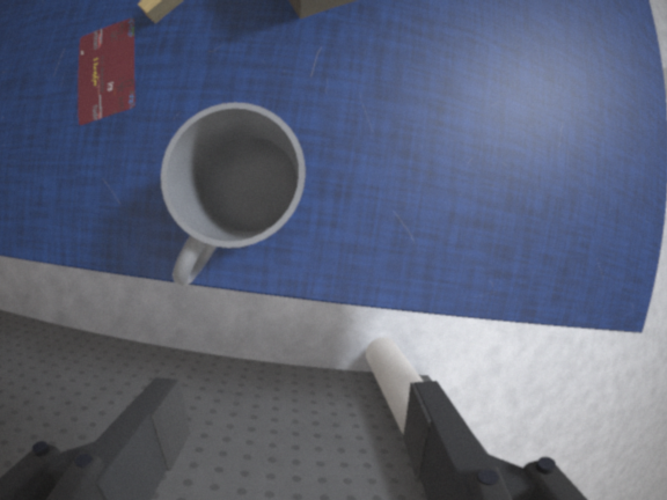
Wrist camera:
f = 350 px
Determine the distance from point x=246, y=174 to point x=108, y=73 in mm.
approx. 149 millimetres

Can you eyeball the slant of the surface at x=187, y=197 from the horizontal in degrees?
approx. 90°

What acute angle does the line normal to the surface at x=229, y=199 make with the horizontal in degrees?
approx. 90°

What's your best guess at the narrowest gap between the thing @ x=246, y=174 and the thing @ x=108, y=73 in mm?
approx. 77 millimetres

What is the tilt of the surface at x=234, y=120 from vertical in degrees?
approx. 0°

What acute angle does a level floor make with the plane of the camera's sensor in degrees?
approx. 9°

